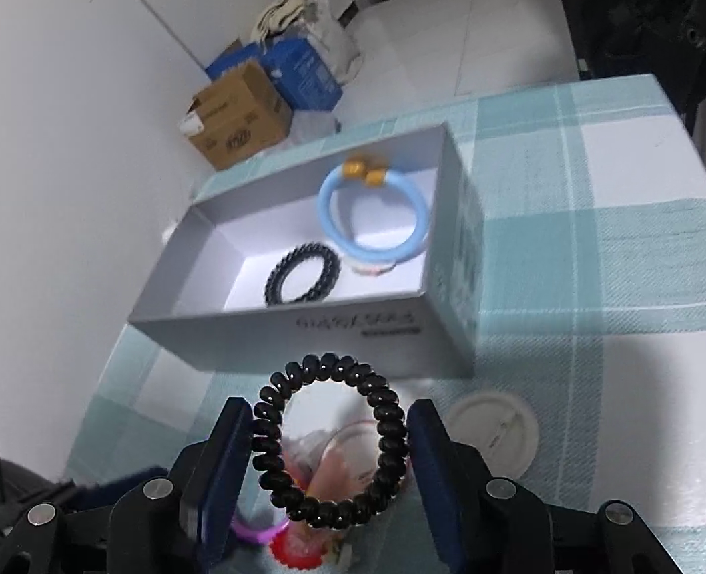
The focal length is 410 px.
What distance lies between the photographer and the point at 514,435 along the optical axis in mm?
140

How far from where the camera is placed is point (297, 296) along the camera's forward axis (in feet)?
0.806

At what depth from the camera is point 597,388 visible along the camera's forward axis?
0.134 m

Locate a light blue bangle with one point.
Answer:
(375,216)

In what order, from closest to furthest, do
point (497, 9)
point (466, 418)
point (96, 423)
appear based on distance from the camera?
1. point (466, 418)
2. point (96, 423)
3. point (497, 9)

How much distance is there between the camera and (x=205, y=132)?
107.7 centimetres

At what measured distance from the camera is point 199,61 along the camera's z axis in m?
1.194

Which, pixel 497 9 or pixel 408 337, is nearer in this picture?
pixel 408 337

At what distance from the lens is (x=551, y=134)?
0.225m

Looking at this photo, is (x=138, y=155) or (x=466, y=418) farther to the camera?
(x=138, y=155)

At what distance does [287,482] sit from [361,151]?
156 millimetres

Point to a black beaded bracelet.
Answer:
(329,440)

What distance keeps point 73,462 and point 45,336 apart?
2.449ft

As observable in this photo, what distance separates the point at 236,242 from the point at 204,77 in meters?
1.228

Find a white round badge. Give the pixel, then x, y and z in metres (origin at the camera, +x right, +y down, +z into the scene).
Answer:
(495,433), at (0.055, 0.055, 0.144)

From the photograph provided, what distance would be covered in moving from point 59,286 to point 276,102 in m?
0.786

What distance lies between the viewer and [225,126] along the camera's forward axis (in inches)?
42.02

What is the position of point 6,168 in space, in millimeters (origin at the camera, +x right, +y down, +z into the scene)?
(-825, -298, 695)

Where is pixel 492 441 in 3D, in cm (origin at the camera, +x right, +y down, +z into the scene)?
(5.4, 5.8, 14.3)

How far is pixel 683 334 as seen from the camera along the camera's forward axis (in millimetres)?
124

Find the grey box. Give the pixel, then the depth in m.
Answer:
[308,323], 0.155 m
